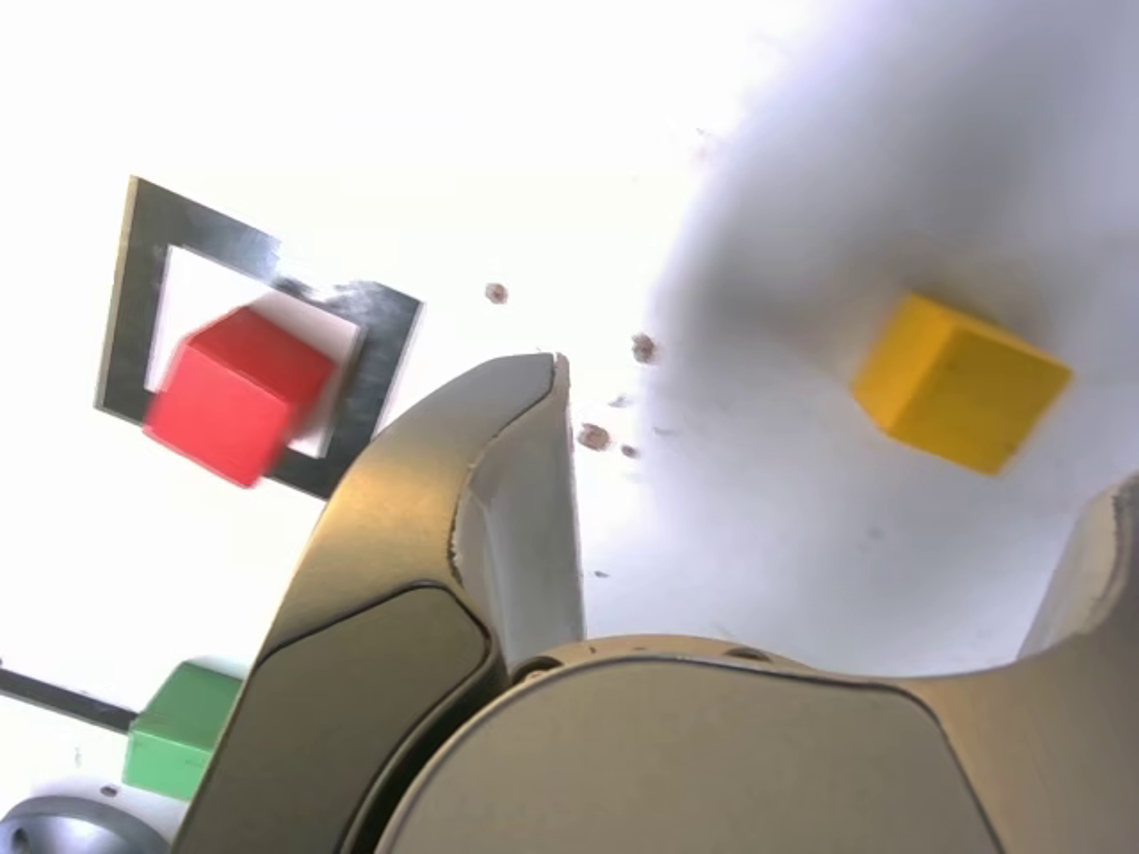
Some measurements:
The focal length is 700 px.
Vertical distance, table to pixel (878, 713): 20 cm
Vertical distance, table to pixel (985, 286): 0 cm
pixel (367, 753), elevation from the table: 20 cm
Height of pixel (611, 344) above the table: 0 cm
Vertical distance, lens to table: 24 cm
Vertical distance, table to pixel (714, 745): 20 cm
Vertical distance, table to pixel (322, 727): 19 cm
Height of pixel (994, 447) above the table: 4 cm
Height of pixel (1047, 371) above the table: 4 cm
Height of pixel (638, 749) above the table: 20 cm
